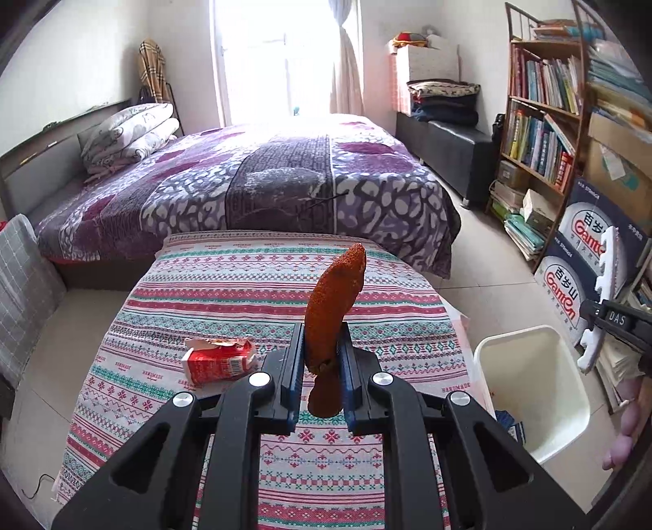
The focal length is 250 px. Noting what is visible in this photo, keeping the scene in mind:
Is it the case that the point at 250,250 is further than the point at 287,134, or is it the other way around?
the point at 287,134

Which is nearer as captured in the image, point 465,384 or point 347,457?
point 347,457

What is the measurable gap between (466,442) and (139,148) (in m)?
1.834

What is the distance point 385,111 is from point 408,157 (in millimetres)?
1879

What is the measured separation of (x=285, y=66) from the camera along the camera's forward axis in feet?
6.133

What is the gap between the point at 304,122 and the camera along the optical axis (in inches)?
52.77

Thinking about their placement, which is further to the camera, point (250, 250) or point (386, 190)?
point (386, 190)

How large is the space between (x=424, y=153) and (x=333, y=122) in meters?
0.753

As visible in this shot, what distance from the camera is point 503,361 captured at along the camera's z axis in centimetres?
34.2

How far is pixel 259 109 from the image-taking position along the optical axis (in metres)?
2.200

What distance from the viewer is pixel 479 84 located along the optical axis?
1172mm

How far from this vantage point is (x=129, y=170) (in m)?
1.056

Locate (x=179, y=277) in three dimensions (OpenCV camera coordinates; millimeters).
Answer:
(-282, 14, 444)

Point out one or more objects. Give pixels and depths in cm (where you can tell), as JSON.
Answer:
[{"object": "white bin", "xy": [534, 391]}, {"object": "purple bed", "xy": [245, 184], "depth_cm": 58.1}, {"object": "orange peel", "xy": [332, 302], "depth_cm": 10.3}, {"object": "torn red carton", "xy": [218, 361], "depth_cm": 27.6}]

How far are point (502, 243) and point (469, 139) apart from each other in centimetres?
54.0

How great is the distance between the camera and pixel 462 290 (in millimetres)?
763

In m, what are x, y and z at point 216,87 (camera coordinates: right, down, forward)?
(-1.070, -1.884, 1.914)

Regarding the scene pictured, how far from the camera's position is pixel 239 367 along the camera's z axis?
0.919 ft
